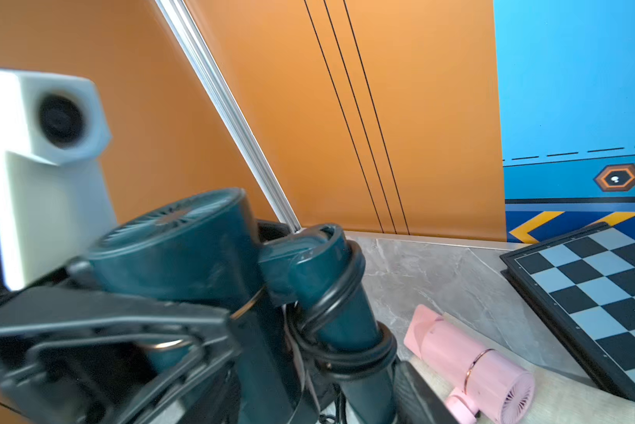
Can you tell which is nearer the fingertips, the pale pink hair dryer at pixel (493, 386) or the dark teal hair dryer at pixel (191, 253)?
the dark teal hair dryer
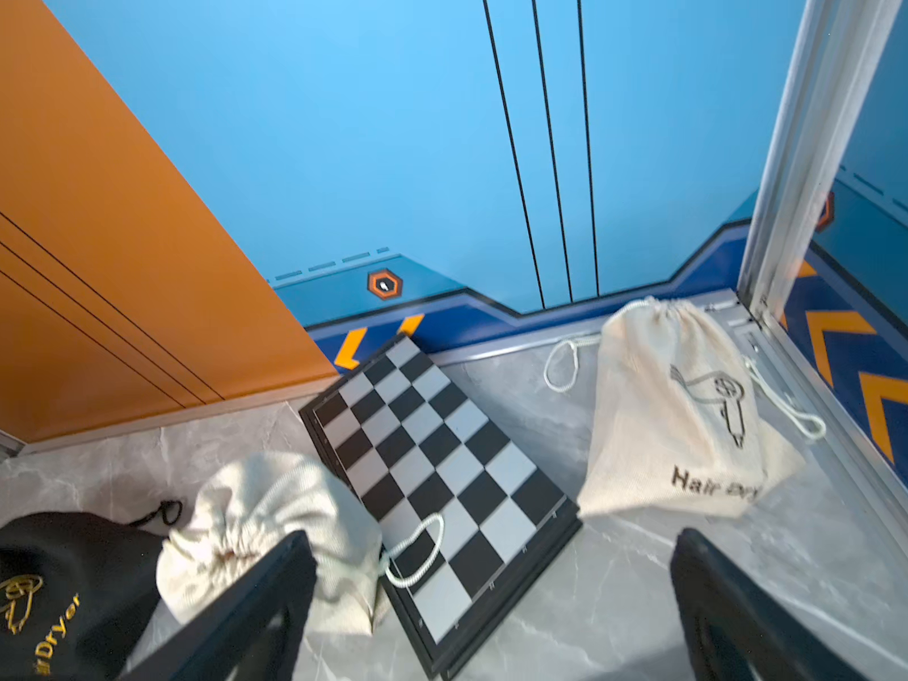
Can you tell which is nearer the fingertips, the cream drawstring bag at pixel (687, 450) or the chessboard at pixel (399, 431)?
the cream drawstring bag
